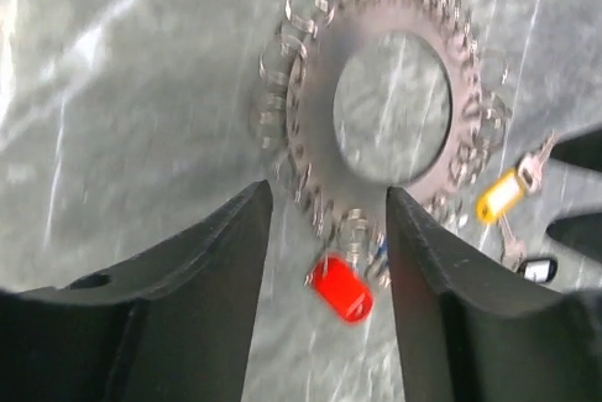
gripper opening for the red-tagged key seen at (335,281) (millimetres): 21
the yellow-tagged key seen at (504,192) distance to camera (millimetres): 331
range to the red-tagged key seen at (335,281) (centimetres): 26.3
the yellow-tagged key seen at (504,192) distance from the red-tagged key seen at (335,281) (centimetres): 13.9
